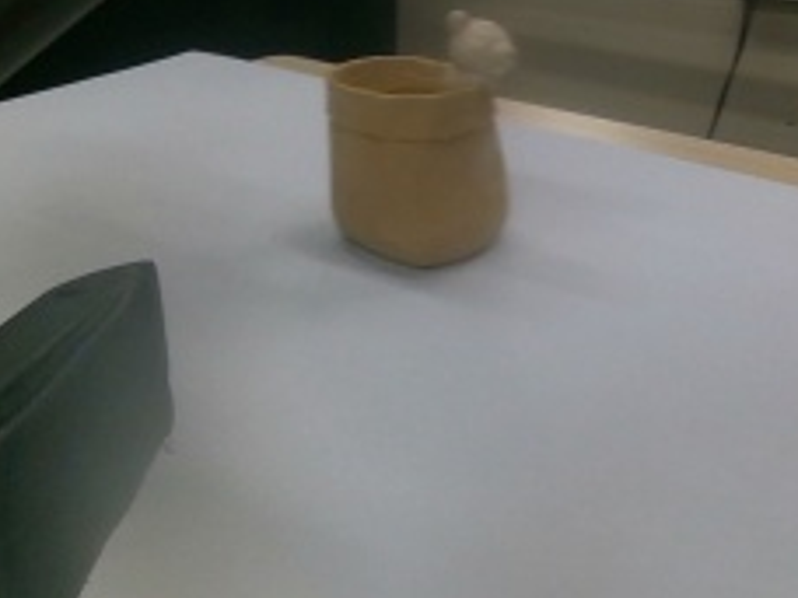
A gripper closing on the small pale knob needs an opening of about 3.0 cm.
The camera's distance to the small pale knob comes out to 31.9 cm.
